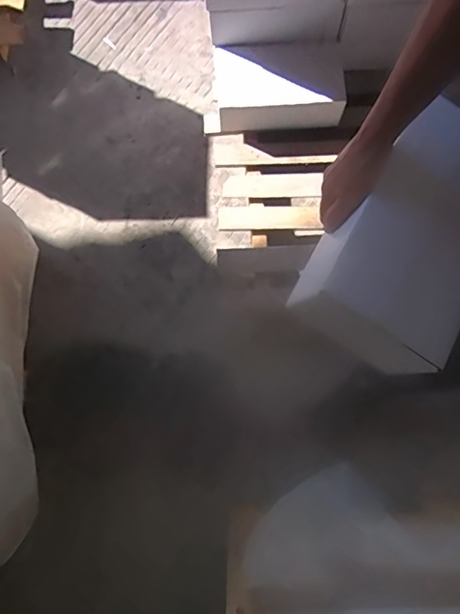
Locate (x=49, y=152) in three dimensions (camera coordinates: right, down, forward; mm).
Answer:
(-520, -446, 1358)

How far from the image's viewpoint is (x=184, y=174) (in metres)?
1.33

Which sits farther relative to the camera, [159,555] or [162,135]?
[162,135]

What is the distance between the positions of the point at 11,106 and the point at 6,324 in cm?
76.7

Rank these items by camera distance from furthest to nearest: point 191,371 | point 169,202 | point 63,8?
point 63,8, point 169,202, point 191,371

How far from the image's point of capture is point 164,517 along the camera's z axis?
44.51 inches

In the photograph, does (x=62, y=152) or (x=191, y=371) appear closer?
(x=191, y=371)

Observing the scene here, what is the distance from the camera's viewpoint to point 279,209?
1.25 meters

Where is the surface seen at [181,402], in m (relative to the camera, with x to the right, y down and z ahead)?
(-0.120, 0.237, 1.174)

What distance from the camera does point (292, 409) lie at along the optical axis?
1141 mm

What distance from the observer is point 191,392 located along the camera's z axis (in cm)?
117.6

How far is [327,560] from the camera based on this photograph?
3.416 ft

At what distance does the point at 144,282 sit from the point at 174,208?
22.6cm

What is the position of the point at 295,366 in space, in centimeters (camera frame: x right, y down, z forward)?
(16.2, 14.6, 115.6)

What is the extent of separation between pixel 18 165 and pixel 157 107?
1.419ft

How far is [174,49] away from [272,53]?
393 millimetres

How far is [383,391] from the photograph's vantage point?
1.11m

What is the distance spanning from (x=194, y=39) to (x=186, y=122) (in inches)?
11.51

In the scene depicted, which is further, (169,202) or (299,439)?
(169,202)

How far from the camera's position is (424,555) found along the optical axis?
1.07 meters

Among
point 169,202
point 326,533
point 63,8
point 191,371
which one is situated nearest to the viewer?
point 326,533

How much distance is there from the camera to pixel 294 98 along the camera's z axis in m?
1.20

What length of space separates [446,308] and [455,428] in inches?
26.89
